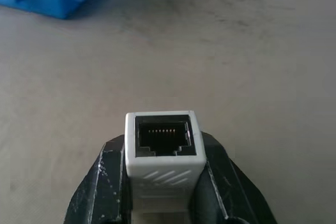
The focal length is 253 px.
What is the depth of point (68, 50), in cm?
15.5
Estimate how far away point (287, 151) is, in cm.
10.2
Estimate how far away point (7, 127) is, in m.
0.120
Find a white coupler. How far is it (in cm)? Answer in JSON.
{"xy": [164, 169], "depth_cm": 6.9}
